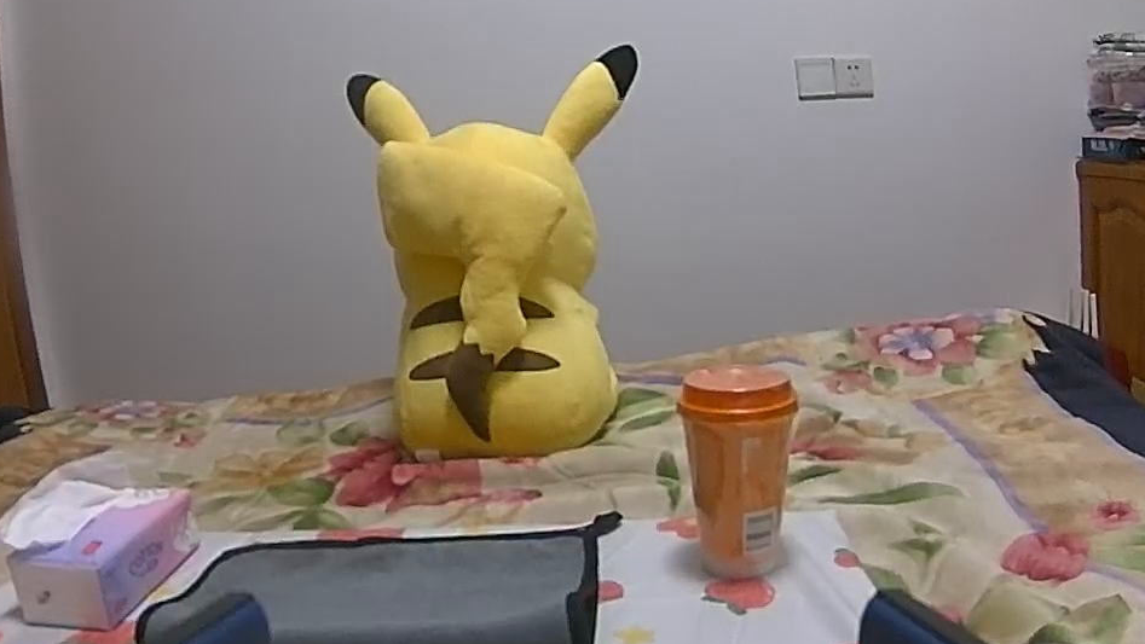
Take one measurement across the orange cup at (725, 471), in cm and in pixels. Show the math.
Physical size ≈ 6.3 cm
Edge pixels: (690, 471), (786, 471)
Size in pixels = 786 - 690 = 96 px
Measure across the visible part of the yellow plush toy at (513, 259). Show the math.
Physical size ≈ 35.3 cm
Edge pixels: (498, 125), (536, 455)
Size in pixels = √((536 - 498)² + (455 - 125)²) = 332 px
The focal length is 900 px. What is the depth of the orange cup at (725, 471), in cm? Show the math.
Depth = focal length × physical size / size in pixels = 900 × 6.3 / 96 = 59.1 cm
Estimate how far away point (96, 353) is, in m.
2.000
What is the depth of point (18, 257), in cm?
188.1
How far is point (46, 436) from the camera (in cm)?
103.0
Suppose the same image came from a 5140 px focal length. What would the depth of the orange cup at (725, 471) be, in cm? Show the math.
Depth = focal length × physical size / size in pixels = 5140 × 6.3 / 96 = 337.3 cm
